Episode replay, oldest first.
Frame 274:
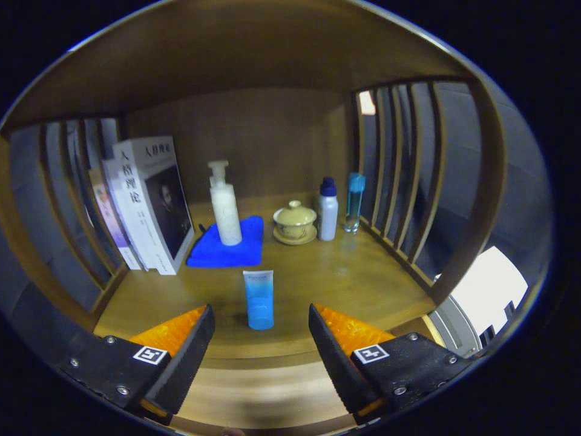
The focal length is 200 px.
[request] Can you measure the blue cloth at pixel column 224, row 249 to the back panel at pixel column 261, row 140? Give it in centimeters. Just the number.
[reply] 26.7
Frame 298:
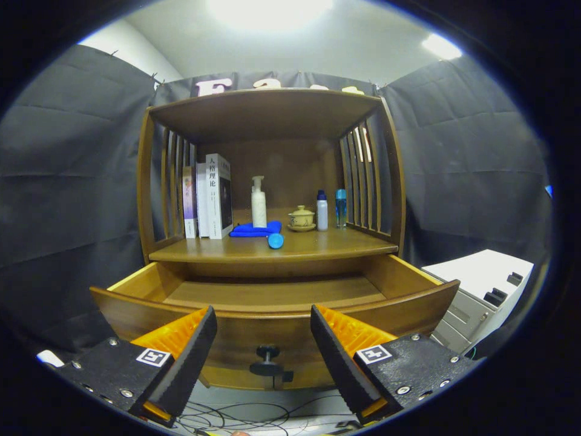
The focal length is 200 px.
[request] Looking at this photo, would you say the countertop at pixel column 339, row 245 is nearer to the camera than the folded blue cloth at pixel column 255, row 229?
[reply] Yes.
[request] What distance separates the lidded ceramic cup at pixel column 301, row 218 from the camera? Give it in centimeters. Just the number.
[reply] 59.5
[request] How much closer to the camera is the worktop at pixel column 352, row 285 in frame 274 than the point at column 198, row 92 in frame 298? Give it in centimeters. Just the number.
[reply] 70.5
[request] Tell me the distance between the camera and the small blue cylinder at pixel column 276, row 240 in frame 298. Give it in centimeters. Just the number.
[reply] 41.1
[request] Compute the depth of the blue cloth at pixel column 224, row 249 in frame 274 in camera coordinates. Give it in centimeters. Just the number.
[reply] 34.8
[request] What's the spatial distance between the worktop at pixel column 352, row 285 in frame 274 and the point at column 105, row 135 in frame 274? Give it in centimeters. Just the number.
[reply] 55.0
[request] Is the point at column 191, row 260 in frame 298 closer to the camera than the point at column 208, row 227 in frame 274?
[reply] Yes.
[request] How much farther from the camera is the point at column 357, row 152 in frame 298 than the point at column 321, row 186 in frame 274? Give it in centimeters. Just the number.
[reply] 17.7
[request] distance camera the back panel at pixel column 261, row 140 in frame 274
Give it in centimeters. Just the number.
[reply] 39.1
